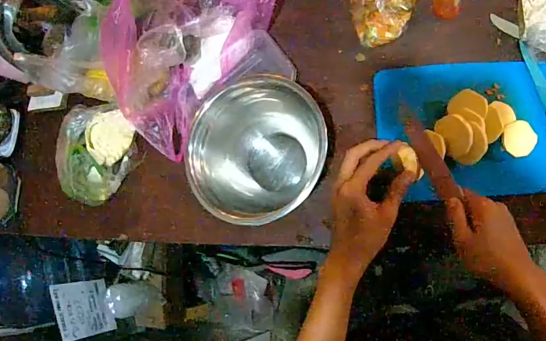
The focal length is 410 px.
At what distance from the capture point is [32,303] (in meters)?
0.883

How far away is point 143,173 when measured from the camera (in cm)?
114.0

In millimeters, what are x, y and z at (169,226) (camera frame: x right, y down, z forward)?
(-300, 155, 1134)

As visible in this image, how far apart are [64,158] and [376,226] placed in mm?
562

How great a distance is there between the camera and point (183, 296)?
1185mm

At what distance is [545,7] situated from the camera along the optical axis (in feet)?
1.470

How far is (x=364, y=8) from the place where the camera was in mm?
553

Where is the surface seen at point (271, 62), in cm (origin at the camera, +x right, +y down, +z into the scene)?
(-0.6, -16.9, 62.2)

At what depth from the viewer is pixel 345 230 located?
1.485 feet

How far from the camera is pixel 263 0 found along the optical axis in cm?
57.5

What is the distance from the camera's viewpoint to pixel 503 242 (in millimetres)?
384

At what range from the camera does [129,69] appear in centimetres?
59.7

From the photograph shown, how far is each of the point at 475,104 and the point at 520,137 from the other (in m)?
0.077

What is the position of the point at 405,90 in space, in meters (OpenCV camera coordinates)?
(0.181, -0.114, 0.537)
